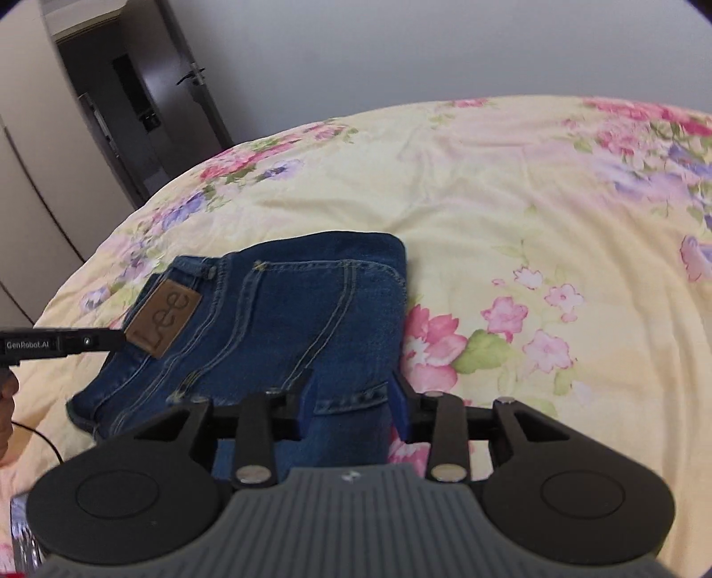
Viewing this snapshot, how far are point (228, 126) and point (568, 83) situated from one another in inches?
86.63

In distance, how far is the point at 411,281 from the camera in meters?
0.262

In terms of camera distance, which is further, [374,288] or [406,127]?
[406,127]

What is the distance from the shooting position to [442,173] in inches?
14.11

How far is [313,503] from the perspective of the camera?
0.048 metres

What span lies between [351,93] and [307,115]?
0.360 metres

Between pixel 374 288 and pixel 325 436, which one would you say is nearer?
pixel 325 436

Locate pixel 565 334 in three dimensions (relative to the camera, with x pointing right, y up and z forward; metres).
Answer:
(0.139, -0.023, 0.184)

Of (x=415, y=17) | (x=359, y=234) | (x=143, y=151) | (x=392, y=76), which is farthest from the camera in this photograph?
(x=143, y=151)

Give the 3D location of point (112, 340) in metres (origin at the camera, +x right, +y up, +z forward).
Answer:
(-0.220, -0.038, 0.245)

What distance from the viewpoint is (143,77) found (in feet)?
5.769

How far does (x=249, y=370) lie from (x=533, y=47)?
1.711 metres

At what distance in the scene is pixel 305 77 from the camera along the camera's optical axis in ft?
5.427

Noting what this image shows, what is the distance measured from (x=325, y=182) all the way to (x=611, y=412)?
1.338 ft

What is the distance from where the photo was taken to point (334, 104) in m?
1.736

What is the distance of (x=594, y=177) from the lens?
26.9 centimetres

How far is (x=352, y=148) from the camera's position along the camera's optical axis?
0.500m

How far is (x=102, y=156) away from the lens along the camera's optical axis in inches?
49.61

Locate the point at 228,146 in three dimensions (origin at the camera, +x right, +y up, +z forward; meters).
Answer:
(-0.800, 0.984, 1.880)

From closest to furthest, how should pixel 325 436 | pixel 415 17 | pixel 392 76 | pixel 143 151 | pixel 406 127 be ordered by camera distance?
1. pixel 325 436
2. pixel 406 127
3. pixel 415 17
4. pixel 392 76
5. pixel 143 151

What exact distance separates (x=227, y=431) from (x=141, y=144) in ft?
15.570

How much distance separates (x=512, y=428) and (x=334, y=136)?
2.025 ft

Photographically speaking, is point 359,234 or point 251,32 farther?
point 251,32
